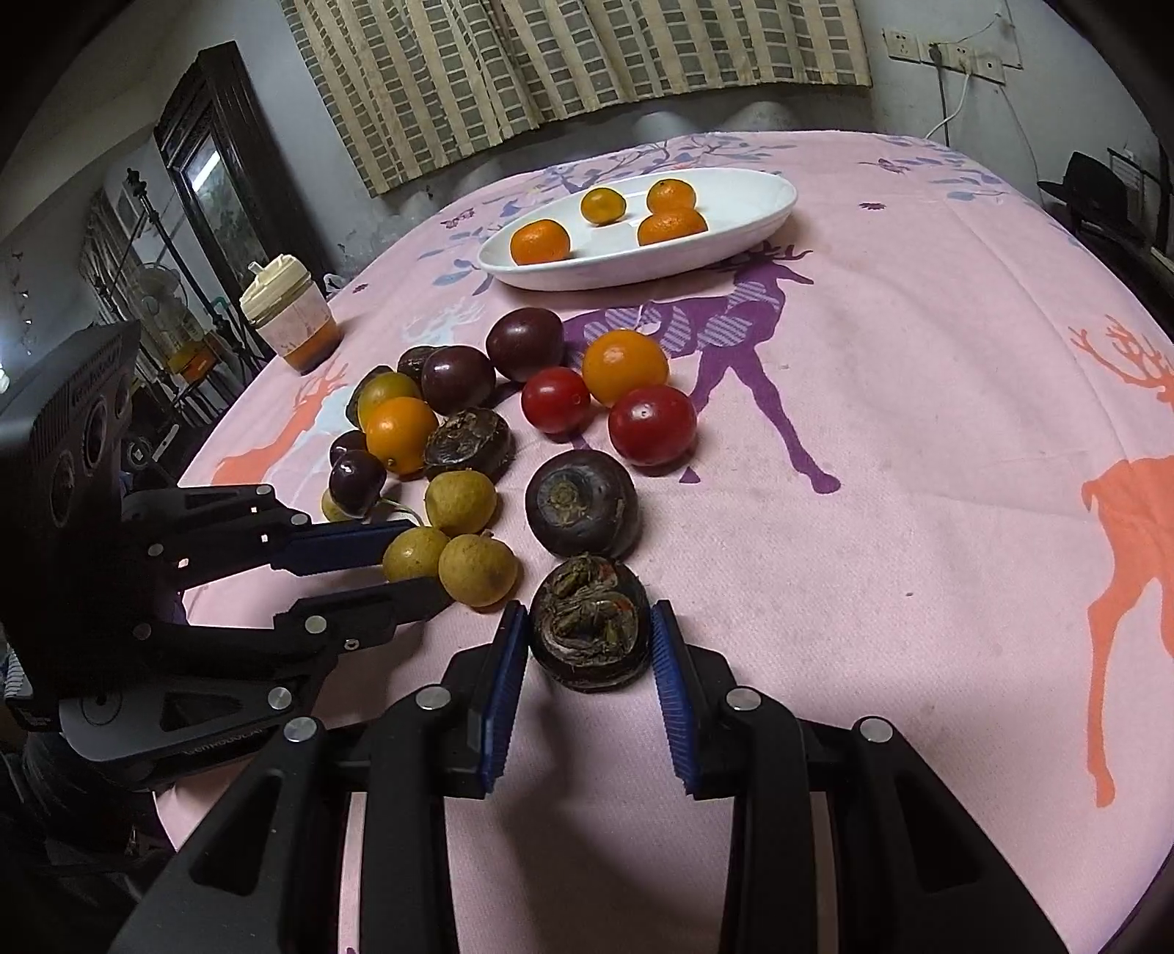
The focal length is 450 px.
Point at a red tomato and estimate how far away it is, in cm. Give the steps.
Position in the image: (650, 422)
Edges: (609, 431), (696, 420)
Size in pixels = √((696 − 609)² + (431 − 420)²) = 88 px
Real size ≈ 3.1 cm
Depth = focal length × real size / size in pixels = 450 × 3.1 / 88 = 15.9 cm
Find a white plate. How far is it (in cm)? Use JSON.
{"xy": [743, 207], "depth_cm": 29.7}
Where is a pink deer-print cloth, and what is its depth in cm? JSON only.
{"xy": [919, 514], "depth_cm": 11.7}
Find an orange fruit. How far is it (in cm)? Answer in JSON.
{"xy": [544, 240], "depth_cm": 28.9}
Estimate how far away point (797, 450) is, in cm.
15.1
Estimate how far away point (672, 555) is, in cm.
14.1
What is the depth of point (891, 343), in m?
0.17
